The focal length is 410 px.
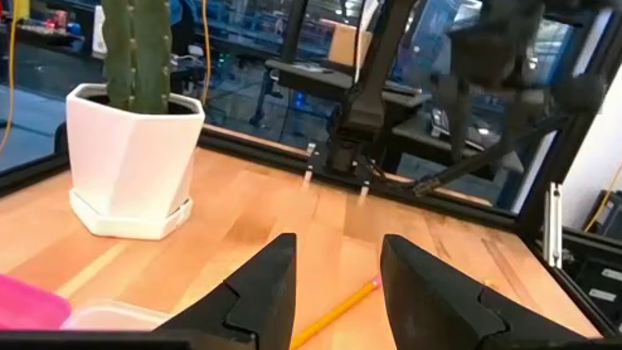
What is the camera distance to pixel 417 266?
82mm

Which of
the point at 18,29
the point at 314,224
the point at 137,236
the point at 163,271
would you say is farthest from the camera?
the point at 18,29

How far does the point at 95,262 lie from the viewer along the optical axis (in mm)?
374

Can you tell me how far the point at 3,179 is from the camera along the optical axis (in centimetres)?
44.2

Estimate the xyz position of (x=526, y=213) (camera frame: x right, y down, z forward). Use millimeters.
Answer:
(397, 71, 750)

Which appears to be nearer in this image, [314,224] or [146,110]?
[146,110]

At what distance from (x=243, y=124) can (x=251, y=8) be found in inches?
37.03

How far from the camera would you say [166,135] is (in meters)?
0.39

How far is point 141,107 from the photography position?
1.338ft

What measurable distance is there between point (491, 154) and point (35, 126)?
11.272 ft

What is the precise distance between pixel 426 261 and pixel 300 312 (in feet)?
1.05

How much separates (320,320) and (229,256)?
0.13m

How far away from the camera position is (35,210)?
0.43 m

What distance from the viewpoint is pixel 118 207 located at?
1.348 ft

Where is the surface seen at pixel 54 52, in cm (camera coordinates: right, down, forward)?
(-132.3, -63.3, 207.9)

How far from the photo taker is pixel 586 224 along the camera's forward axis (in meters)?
3.19

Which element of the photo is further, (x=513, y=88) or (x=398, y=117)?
(x=398, y=117)

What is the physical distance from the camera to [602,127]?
118.09 inches

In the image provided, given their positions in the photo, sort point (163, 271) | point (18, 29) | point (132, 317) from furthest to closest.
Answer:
point (18, 29) > point (163, 271) > point (132, 317)

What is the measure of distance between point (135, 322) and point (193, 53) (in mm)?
2989

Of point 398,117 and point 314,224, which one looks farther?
point 398,117

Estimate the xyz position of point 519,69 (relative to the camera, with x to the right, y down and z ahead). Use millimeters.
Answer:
(192, -97, 378)

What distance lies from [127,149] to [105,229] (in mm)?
96
